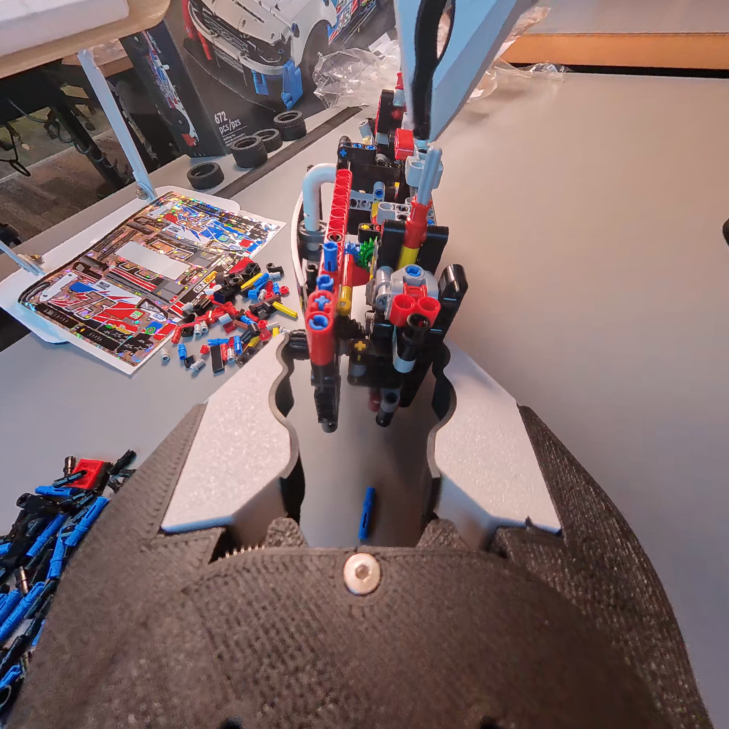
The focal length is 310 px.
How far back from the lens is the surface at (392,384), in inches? Around 5.0 in.
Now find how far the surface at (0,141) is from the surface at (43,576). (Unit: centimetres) Around 399.4 cm.
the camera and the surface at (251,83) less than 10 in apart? No.
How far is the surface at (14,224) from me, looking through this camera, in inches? Around 76.6 in.
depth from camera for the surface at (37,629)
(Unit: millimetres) Around 147 mm.
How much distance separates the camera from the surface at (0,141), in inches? Around 95.3 in.
